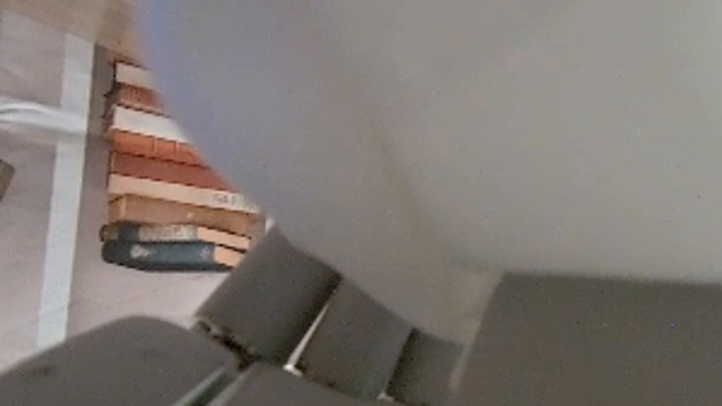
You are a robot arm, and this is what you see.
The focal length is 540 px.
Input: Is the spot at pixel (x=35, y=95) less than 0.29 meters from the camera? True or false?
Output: false
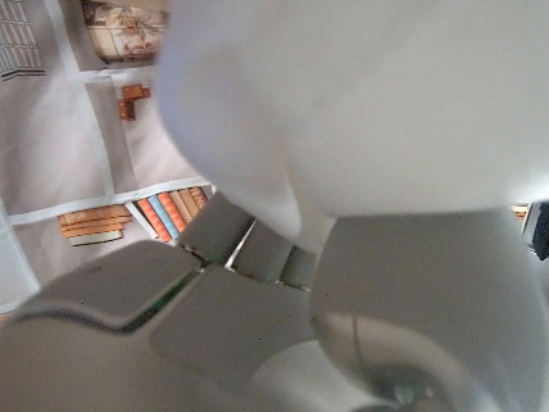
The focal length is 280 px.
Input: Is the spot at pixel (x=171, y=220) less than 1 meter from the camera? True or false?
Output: true
